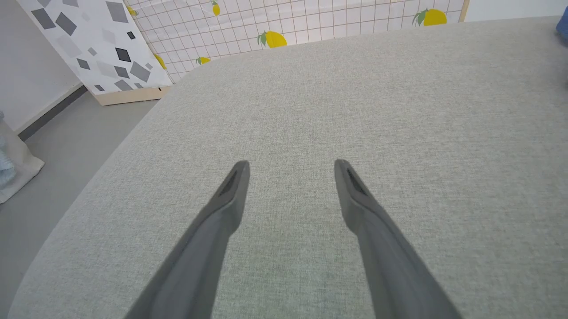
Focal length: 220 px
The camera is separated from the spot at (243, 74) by 33.9 cm.
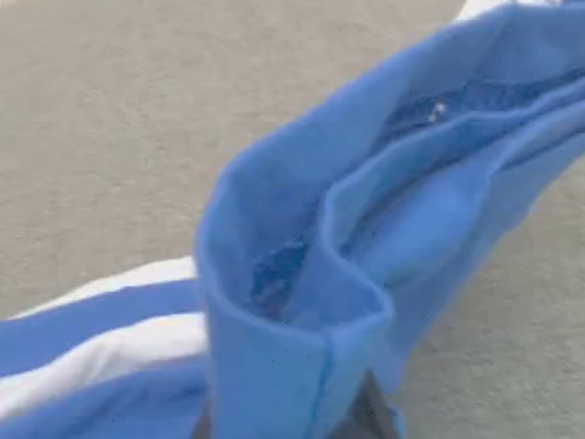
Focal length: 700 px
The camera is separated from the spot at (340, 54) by 26.2 cm.
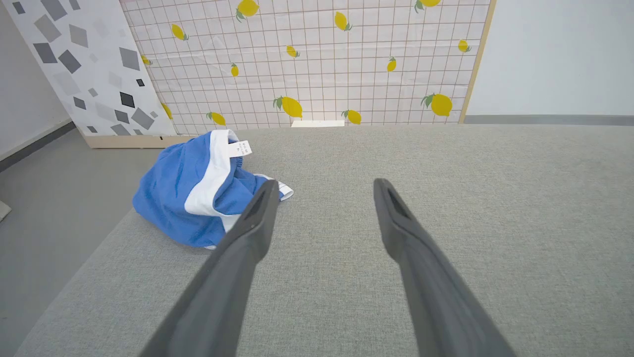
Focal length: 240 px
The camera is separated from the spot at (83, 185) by 103.5 cm.
